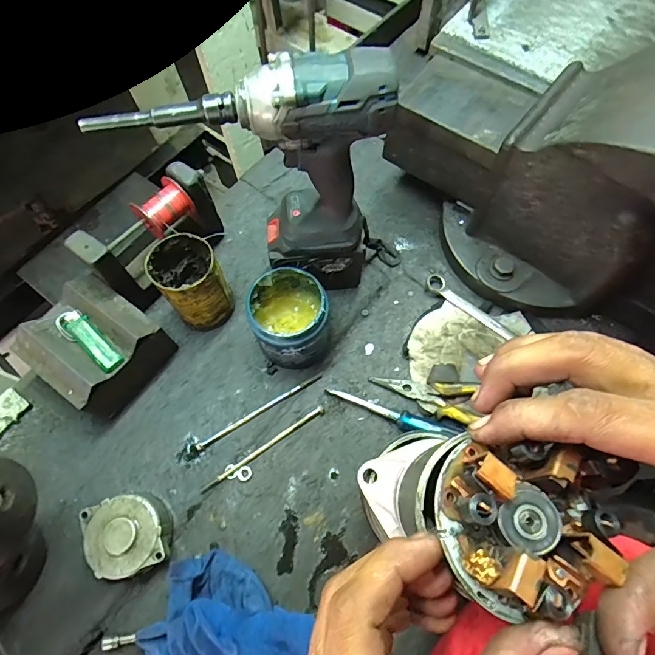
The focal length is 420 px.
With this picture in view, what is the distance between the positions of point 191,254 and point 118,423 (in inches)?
9.14

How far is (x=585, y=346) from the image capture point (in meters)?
0.175

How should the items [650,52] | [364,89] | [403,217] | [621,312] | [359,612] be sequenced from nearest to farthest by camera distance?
[359,612] < [364,89] < [650,52] < [621,312] < [403,217]

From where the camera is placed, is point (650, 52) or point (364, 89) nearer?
point (364, 89)

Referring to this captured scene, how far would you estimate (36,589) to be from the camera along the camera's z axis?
0.447 meters

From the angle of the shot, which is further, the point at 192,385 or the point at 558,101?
the point at 192,385

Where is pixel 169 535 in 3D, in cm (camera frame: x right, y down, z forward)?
(-17.4, 22.9, 46.1)

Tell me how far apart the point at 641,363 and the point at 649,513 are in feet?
0.266

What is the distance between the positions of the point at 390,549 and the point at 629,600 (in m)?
0.089

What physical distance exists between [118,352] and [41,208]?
816 millimetres

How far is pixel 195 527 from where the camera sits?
46.9cm

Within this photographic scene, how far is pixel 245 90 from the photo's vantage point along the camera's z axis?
32.5 cm

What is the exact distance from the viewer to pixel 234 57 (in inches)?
26.29

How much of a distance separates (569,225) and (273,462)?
0.427 metres

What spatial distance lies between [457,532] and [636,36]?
0.938 m

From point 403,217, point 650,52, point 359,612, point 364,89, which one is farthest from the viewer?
point 403,217

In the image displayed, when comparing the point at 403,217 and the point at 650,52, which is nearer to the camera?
the point at 650,52

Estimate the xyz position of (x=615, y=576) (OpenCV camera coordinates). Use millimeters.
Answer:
(111, 96, 161)

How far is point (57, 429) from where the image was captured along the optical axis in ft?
1.673

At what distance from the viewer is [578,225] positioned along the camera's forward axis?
448 millimetres

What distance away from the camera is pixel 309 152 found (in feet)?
1.231

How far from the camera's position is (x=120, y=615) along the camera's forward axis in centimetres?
44.5

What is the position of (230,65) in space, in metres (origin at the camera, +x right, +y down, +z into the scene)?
(-0.155, -0.418, 0.668)
